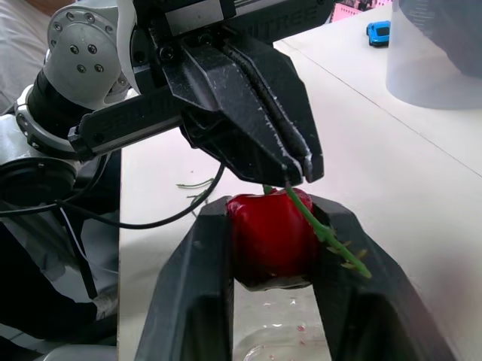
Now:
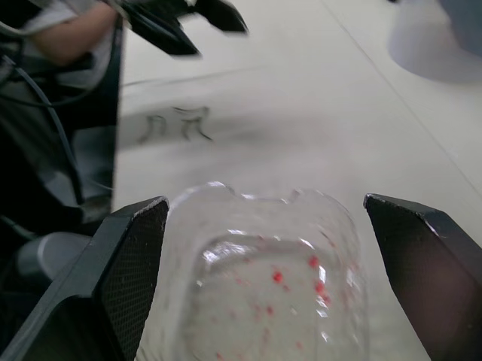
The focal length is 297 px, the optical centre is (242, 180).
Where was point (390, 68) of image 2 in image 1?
[395, 106]
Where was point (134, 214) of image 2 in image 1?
on the gripper
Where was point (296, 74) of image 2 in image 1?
hidden
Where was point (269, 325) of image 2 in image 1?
out of view
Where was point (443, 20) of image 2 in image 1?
[439, 51]
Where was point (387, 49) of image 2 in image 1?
[385, 89]
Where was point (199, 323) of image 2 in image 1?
out of view
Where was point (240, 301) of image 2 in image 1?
out of view
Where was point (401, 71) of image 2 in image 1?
[407, 107]
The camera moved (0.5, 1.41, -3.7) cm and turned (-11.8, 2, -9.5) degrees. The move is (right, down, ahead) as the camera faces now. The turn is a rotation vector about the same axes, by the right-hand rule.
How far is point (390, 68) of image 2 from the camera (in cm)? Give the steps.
Same point in image 1: (395, 106)
Lens distortion: small
Corrected for the turn = (395, 106) rotated by (11.8, -2, 9.5) degrees = (407, 67)
Shift in x = 407 - 390 = 17 px
Pixels from centre = 407 - 242 = 165 px
Depth = (focal length * move right - pixels from centre * move ahead) / shift = (297 * 0.5 - 165 * (-3.7)) / 17 = (148.5 - (-610.5)) / 17 = 759 / 17 = 44.6 cm
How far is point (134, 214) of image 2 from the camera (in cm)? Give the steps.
Same point in image 1: it moves with the camera, so can't triangulate
Estimated depth ≈ 7.4 cm
